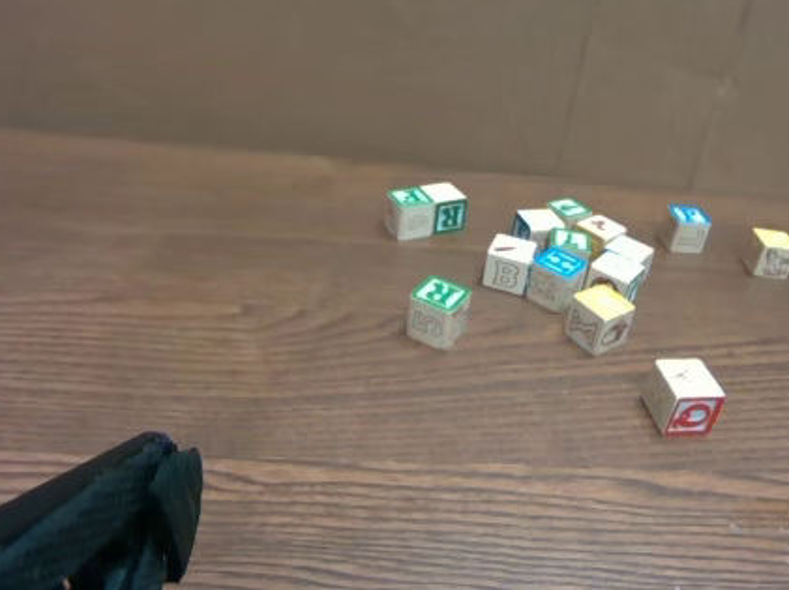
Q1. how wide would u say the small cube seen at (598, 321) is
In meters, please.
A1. Approximately 0.043m

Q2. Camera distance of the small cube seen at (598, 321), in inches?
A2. Approximately 15.0in

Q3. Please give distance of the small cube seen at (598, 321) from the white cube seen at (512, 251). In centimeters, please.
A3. Approximately 8.3cm

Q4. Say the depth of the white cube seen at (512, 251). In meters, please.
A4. Approximately 0.429m

